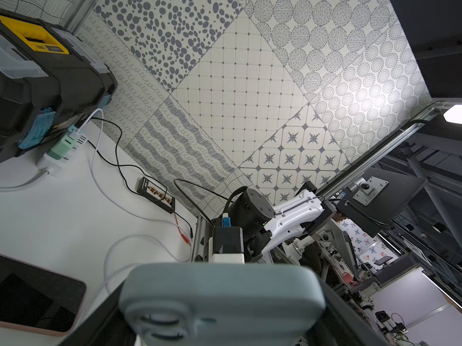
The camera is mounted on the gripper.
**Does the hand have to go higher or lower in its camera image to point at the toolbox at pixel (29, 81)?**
Up

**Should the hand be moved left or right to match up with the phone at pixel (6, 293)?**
Left

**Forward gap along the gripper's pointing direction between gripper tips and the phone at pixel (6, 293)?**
9.9 centimetres

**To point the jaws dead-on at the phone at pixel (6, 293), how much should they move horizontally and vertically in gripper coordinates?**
Left 28.9 centimetres / down 17.0 centimetres

